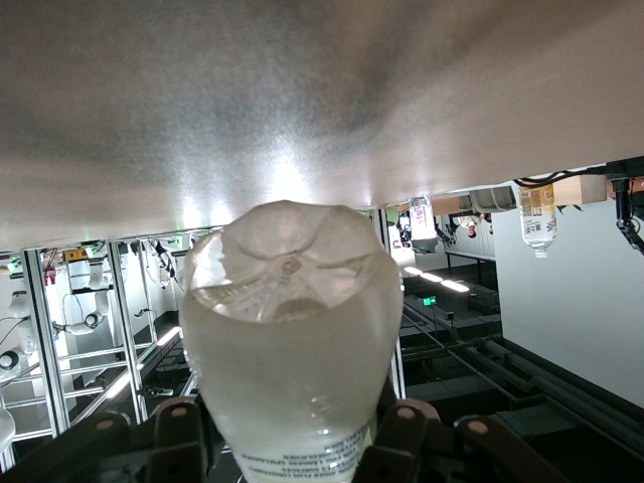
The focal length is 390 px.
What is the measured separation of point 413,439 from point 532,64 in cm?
9.1

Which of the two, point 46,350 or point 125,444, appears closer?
point 125,444

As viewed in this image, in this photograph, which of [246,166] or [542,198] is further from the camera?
[542,198]

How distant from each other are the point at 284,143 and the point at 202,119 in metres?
0.04

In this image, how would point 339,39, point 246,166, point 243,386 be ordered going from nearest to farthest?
point 339,39, point 243,386, point 246,166

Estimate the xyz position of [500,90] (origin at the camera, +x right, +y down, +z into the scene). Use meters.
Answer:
(0.038, -0.034, 0.084)

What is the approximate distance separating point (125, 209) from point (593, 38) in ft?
0.83

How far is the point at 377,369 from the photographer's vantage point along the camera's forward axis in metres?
0.11

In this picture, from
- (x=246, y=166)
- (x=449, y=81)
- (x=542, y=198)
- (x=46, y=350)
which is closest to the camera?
(x=449, y=81)

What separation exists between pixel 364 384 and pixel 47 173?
104 mm

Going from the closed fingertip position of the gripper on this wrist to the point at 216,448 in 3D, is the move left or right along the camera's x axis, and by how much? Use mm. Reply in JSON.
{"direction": "left", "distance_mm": 25}

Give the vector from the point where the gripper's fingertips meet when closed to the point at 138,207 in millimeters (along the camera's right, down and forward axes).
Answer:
(-111, -87, 89)

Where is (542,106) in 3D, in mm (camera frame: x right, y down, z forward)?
(60, -38, 106)

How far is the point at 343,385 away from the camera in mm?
100

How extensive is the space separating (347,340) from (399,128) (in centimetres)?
6.1

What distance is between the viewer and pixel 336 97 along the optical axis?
0.242ft

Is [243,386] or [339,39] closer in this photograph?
[339,39]

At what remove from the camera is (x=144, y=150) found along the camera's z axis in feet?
0.31

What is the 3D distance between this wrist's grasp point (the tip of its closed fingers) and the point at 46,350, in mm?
1518

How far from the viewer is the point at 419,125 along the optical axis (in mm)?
110

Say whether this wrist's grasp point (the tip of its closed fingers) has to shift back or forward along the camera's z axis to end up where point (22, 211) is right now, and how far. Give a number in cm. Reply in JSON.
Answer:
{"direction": "forward", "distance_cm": 2.7}

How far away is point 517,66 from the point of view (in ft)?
0.23

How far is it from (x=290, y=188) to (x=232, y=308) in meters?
0.17

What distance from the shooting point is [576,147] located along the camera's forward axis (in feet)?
0.76

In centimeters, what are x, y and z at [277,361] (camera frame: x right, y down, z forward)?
(-1.2, 2.8, 9.4)

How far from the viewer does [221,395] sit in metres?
0.10

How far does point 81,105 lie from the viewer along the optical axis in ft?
0.20
